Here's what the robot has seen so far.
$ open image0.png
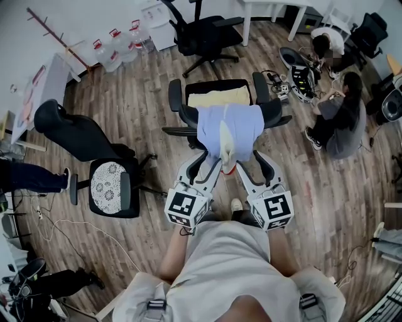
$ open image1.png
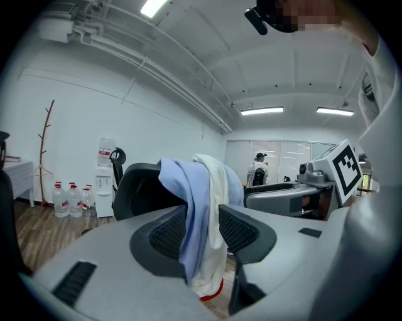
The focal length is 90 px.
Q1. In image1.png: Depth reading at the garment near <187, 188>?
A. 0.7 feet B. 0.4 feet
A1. B

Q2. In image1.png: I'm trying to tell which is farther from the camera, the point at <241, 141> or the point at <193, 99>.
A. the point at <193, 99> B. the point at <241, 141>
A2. B

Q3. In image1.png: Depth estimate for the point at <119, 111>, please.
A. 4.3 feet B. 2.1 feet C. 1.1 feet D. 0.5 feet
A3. A

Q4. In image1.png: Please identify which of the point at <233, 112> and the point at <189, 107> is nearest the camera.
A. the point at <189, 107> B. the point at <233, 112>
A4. A

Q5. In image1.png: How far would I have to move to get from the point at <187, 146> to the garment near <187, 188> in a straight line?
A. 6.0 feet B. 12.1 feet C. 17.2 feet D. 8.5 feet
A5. D

